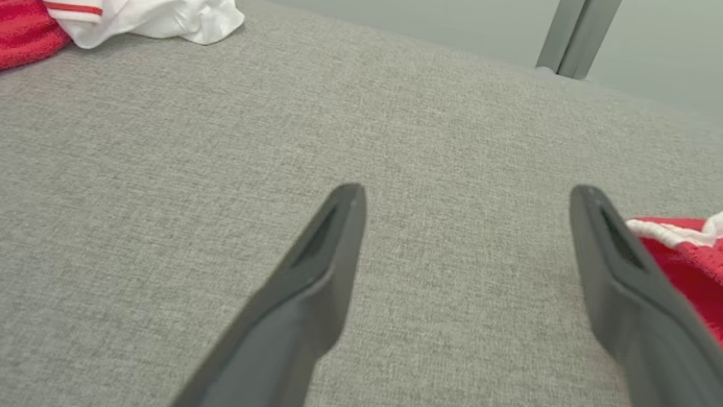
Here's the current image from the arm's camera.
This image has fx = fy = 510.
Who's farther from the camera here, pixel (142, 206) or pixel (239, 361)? Pixel (142, 206).
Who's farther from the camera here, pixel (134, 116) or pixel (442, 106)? Pixel (442, 106).
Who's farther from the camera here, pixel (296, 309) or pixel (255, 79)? Pixel (255, 79).
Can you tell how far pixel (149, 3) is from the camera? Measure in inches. 11.7 in.
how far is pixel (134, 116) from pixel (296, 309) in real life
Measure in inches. 8.3 in.
